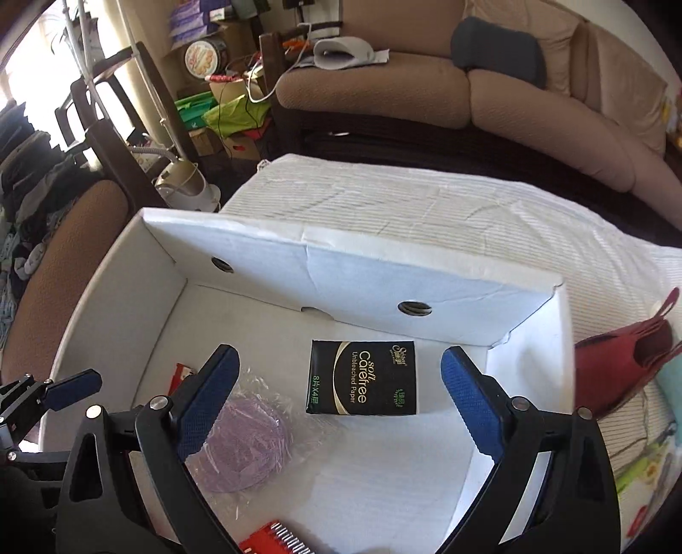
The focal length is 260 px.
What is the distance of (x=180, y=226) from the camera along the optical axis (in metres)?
0.17

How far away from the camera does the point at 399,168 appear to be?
1.076ft

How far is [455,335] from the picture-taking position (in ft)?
0.59

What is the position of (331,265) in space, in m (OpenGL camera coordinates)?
(-0.004, 0.005, -0.148)

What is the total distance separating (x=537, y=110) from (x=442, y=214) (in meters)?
0.64

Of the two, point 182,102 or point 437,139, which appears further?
point 182,102

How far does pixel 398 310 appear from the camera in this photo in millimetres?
169

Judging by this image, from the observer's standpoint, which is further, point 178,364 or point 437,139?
point 437,139

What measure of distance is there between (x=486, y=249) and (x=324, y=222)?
17.9 cm

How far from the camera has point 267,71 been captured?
2.280ft

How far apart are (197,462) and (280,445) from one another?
8.1 cm

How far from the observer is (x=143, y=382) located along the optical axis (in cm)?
19.2

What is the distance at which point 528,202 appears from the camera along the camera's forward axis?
10.36 inches

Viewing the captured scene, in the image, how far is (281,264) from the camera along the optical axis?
166 mm

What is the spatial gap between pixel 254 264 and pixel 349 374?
99 millimetres

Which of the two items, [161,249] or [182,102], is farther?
[182,102]

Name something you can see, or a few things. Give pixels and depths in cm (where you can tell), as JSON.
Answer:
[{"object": "black tissue pack", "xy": [362, 377], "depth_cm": 16.5}, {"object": "dark red pouch", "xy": [622, 367]}, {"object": "white cardboard box", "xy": [426, 273], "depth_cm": 12.9}, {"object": "striped cloth", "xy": [426, 200], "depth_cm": 28.8}]

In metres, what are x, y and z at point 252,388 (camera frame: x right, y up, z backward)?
(-0.069, -0.092, -0.191)
